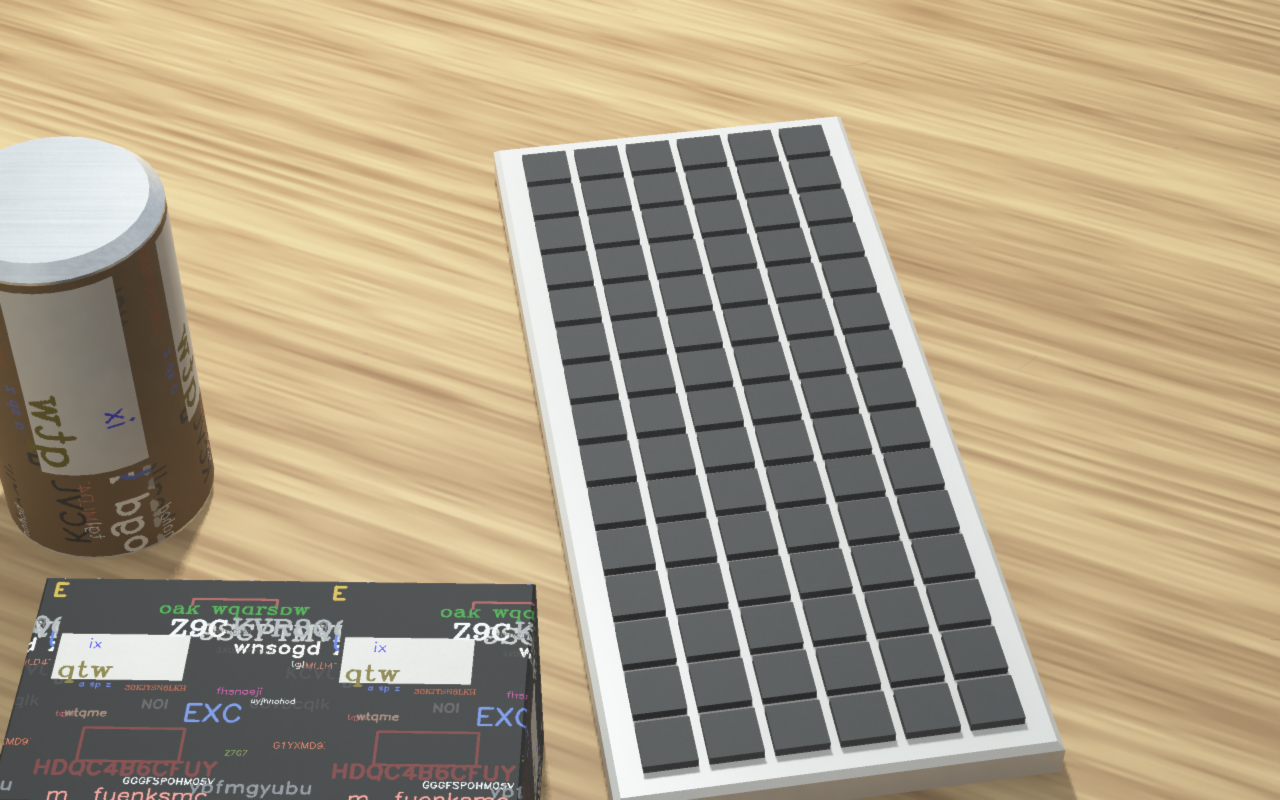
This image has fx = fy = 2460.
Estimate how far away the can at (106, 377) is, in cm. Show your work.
Actual size ~ 13.1 cm
Edge pixels: (106, 143), (106, 557)
Size in the image = 557 - 143 = 414 px
Distance = focal length * actual size / size in the image = 2460 * 13.1 / 414 = 77.8 cm
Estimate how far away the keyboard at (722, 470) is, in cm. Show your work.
Actual size ~ 13.0 cm
Edge pixels: (555, 502), (950, 429)
Size in the image = sqrt((950 - 555)**2 + (502 - 429)**2) = 402 px
Distance = focal length * actual size / size in the image = 2460 * 13.0 / 402 = 79.6 cm
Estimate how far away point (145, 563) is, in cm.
77.4
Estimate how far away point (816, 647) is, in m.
0.729
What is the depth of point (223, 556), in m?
0.776
